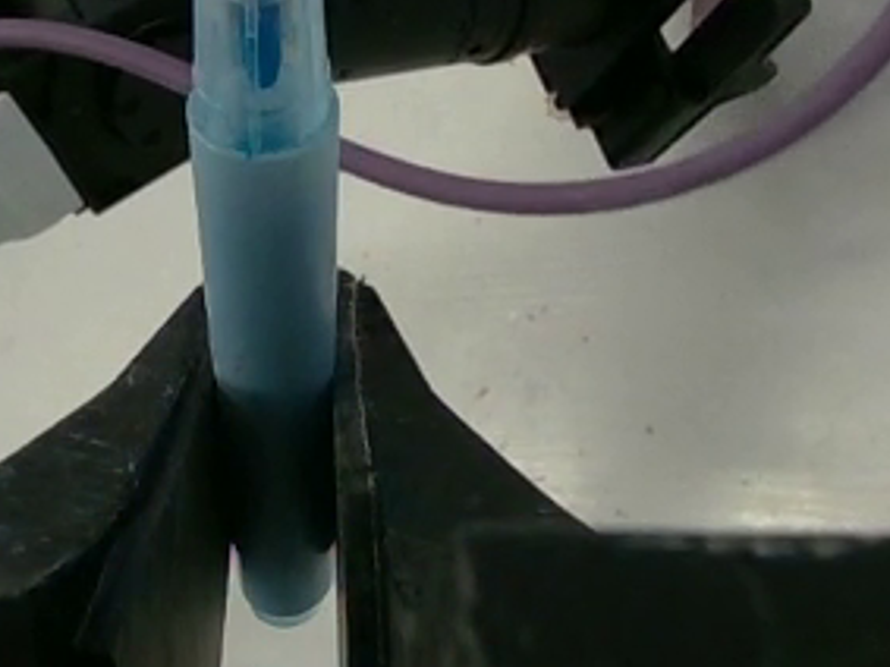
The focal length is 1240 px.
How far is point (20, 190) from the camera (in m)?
0.320
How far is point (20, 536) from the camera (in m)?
0.076
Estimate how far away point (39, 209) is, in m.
0.326
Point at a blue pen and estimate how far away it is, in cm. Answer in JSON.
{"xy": [259, 111], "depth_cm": 9.3}
